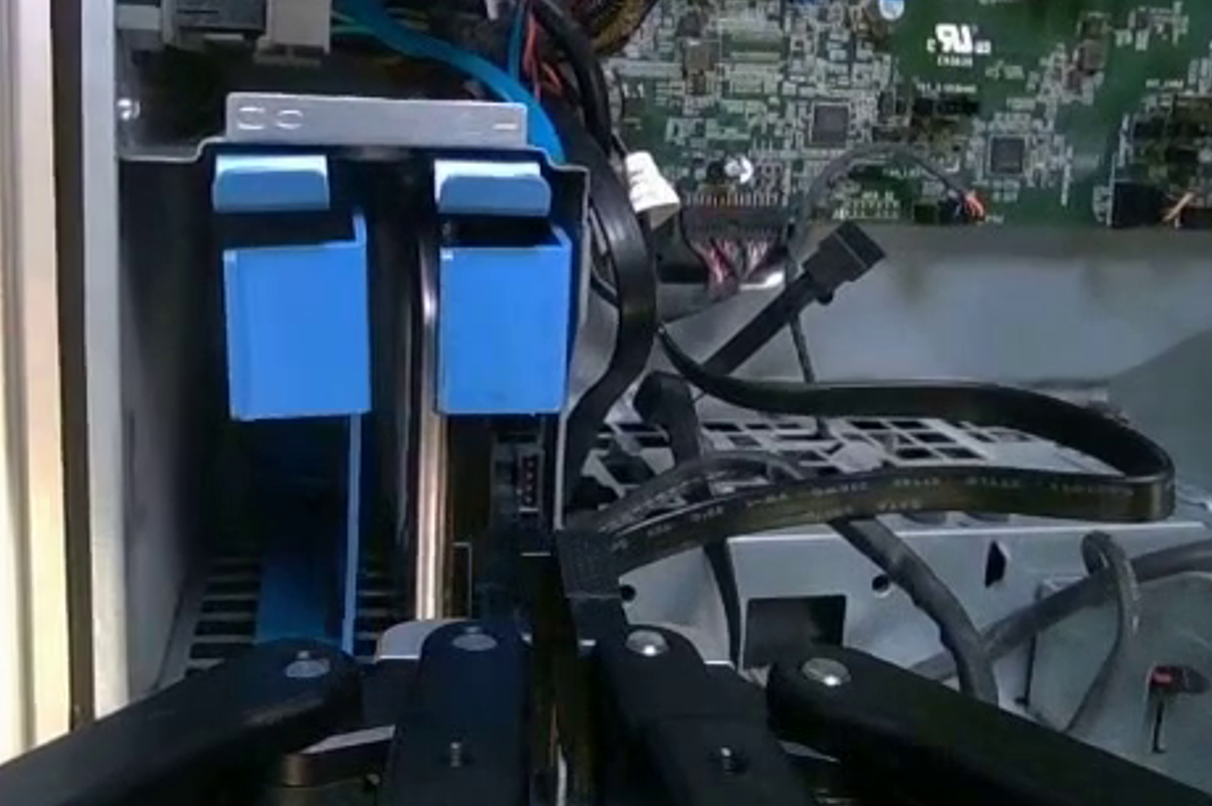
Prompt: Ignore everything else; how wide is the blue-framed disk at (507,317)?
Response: 0.021 m

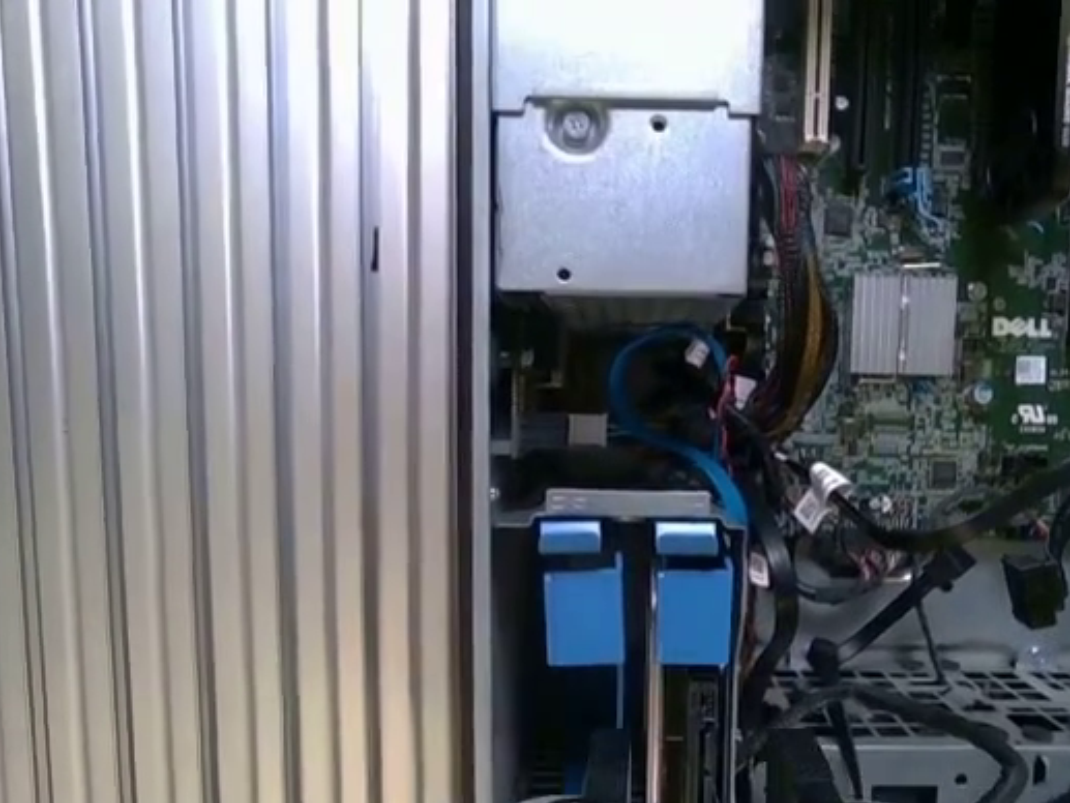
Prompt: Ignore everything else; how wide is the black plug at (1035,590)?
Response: 0.012 m

